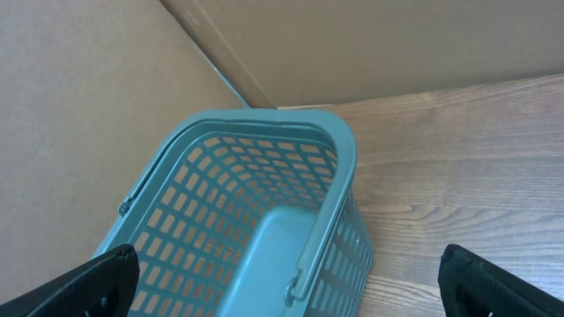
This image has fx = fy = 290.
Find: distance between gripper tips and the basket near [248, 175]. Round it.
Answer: It's 41 cm.
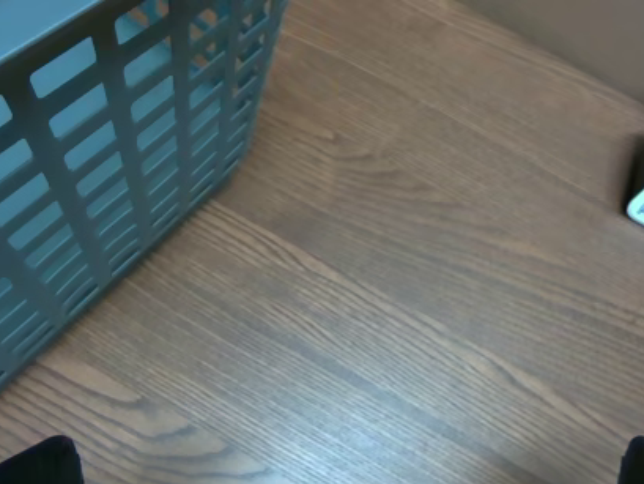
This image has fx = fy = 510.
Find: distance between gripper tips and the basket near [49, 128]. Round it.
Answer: It's 17 cm.
